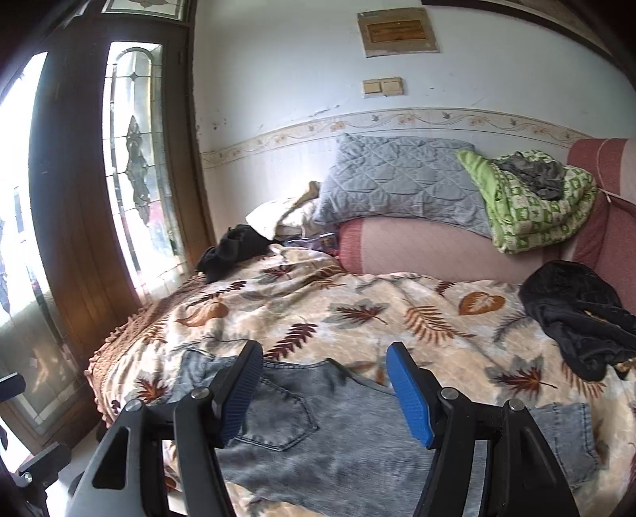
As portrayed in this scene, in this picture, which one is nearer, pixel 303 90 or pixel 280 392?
pixel 280 392

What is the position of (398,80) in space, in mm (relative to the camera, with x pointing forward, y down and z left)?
(733, -838, -320)

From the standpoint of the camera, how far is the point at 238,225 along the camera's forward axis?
0.993 meters

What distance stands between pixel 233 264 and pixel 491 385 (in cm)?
88.5

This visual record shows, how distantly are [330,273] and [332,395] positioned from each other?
49.7 centimetres

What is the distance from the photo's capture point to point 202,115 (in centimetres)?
110.8

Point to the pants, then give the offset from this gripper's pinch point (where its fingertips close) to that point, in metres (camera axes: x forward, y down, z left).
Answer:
(357,437), offset (0.141, 0.169, -0.045)

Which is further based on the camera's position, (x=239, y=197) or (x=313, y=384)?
(x=239, y=197)

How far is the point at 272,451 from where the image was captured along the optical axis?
25.3cm

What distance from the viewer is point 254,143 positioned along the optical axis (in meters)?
1.120

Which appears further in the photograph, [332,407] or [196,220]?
[196,220]

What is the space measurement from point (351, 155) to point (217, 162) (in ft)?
2.940

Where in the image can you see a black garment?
(576, 317)

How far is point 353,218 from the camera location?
2.694 feet

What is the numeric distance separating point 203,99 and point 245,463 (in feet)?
5.565

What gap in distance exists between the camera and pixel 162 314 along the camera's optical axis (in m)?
0.635

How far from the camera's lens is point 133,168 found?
0.835 metres

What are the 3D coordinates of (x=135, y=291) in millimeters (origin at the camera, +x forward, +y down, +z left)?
(933, 52, 909)

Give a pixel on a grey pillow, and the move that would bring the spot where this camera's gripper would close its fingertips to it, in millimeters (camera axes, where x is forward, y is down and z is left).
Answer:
[397,179], offset (578, -360, -239)

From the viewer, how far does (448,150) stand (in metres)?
0.692
